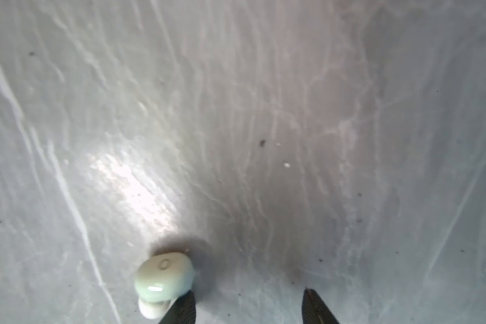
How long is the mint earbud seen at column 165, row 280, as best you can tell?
About 3 cm.
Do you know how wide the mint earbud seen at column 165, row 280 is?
I'd say 2 cm.
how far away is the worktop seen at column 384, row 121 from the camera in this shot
It's roughly 8 cm from the lens.
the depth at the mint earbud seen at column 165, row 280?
8 cm from the camera.
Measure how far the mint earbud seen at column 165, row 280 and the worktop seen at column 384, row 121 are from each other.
About 10 cm.
